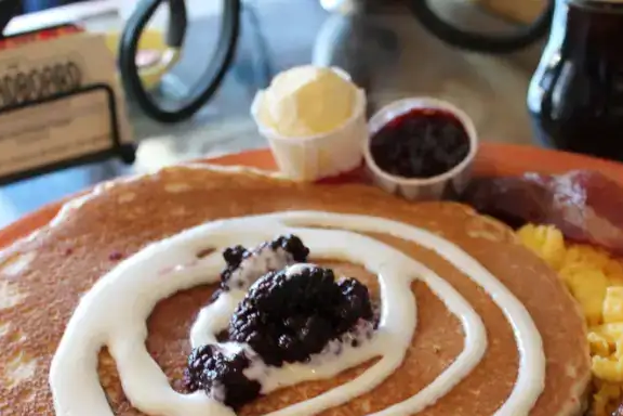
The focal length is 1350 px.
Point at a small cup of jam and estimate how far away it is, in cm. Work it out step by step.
Position in the image: (421, 148)
Edges: (366, 145), (476, 152)
Size in pixels = √((476 - 366)² + (152 - 145)²) = 110 px
Actual size ≈ 4.7 cm
Depth = focal length × actual size / size in pixels = 1350 × 4.7 / 110 = 57.7 cm
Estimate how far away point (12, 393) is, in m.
0.478
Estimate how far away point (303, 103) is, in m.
0.567
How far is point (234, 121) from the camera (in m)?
0.719
